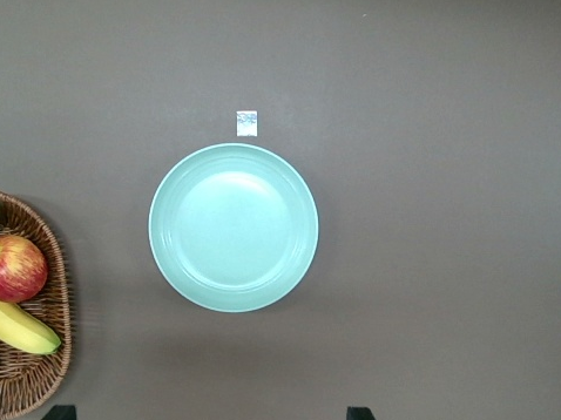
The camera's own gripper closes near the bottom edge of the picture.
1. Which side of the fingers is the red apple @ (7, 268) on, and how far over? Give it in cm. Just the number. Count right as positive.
-24.1
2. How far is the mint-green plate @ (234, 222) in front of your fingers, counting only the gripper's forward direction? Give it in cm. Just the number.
39.0
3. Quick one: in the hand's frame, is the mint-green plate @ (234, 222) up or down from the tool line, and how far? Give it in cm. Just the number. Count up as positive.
5.5
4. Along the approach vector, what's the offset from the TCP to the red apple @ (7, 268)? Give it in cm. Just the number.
32.1
